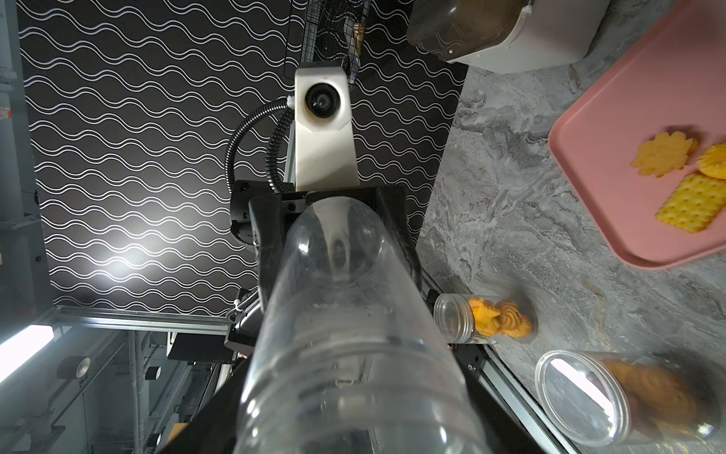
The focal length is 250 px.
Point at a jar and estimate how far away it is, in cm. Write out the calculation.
Position in the image: (472, 319)
Endpoints: (483, 295), (483, 343)
Size in pixels = 343 - 295 = 48 px
True size ≈ 7.2 cm
Depth = focal length × true size / size in pixels = 250 × 7.2 / 48 = 37.5 cm
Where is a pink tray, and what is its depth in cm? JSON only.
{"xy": [624, 114], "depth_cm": 30.0}
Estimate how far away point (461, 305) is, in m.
0.37
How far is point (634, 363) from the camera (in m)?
0.26
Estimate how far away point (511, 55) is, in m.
0.37
